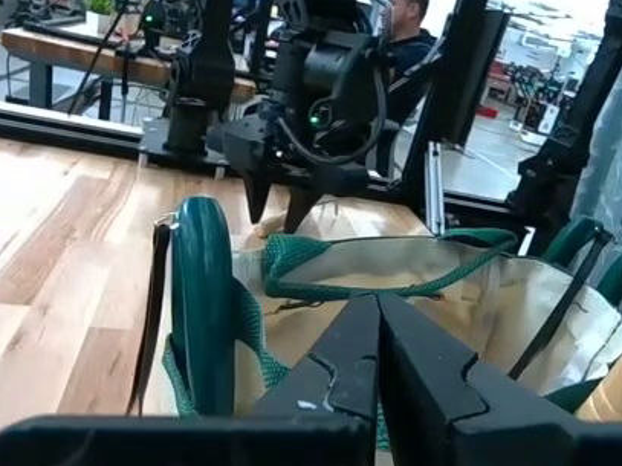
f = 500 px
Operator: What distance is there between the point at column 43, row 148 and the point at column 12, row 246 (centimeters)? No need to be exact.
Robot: 31 centimeters.
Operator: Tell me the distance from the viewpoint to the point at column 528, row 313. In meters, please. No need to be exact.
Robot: 0.25 meters.
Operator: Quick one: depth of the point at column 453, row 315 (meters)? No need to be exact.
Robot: 0.27 meters.
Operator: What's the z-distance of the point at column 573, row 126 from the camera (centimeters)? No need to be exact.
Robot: 87 centimeters.
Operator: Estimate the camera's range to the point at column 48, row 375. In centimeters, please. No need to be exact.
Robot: 33 centimeters.
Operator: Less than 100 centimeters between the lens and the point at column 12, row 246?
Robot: Yes.
